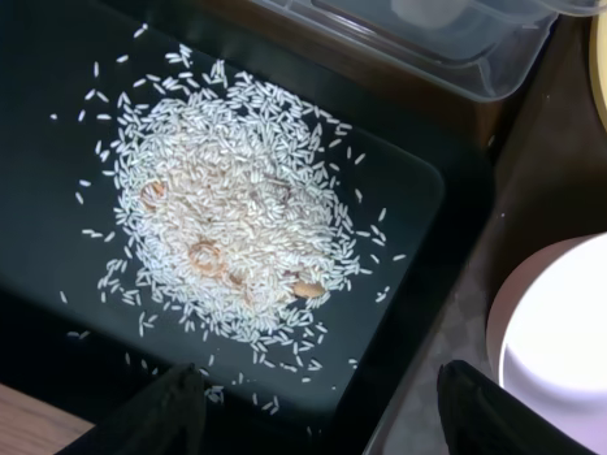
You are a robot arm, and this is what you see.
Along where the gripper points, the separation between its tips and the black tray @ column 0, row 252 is 12 centimeters.
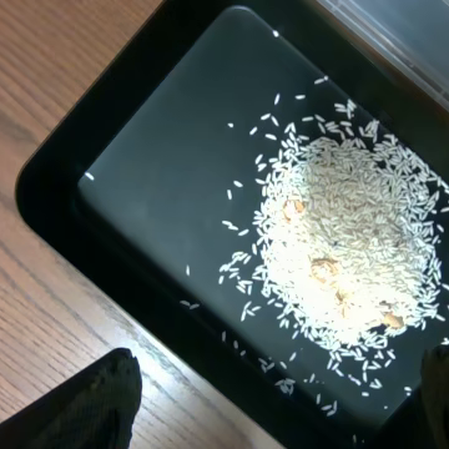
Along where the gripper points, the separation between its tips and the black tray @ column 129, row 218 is 16 centimeters.
